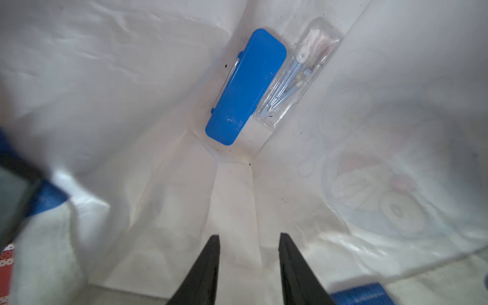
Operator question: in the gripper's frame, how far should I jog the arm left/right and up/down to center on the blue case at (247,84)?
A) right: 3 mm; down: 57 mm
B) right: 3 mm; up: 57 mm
B) right: 3 mm; up: 57 mm
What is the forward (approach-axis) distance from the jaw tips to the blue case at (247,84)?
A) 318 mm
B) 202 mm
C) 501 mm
B) 202 mm
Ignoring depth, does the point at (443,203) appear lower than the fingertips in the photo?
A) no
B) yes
A) no
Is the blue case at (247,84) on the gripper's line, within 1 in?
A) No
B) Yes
A) No
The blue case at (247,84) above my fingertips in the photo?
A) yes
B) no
A) yes
